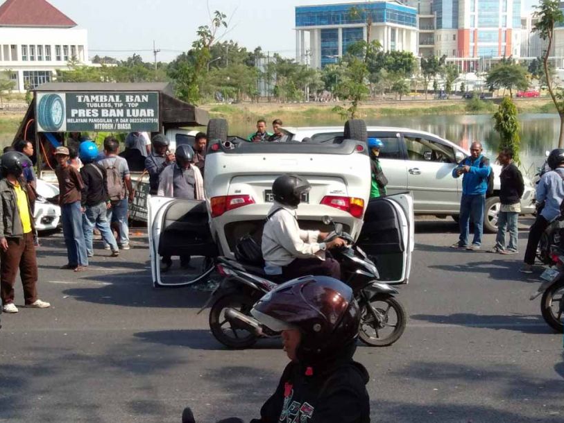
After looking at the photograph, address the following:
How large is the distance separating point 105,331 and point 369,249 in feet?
9.26

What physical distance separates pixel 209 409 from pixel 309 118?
6731cm

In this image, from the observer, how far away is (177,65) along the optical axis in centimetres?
2439

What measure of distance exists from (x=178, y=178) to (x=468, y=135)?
121ft

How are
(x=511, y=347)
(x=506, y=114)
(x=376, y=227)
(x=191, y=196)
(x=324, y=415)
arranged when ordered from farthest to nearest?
(x=506, y=114) → (x=191, y=196) → (x=376, y=227) → (x=511, y=347) → (x=324, y=415)

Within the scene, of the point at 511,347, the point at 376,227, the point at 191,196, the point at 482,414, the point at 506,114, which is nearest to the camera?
the point at 482,414

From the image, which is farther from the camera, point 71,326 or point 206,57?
point 206,57

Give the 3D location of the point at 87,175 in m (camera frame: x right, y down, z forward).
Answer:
(-2.60, -0.49, 11.40)

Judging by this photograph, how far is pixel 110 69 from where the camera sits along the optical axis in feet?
220

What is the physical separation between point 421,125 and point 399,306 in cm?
5178

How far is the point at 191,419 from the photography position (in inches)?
113

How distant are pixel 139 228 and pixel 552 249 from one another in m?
7.96

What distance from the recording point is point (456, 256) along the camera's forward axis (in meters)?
12.3

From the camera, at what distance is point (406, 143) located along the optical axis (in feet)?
48.3

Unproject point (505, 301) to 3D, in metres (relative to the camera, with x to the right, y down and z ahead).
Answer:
(2.46, 1.00, 9.57)

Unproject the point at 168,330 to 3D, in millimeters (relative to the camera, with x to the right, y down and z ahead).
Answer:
(-1105, 1156, 8331)

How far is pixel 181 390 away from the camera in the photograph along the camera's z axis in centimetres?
647

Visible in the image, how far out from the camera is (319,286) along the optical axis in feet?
9.54

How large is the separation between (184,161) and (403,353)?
14.7 ft

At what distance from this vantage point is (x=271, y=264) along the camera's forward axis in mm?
7356

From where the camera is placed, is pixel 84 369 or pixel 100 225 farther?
pixel 100 225

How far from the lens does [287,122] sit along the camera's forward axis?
6929 centimetres

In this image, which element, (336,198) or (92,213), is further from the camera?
(92,213)
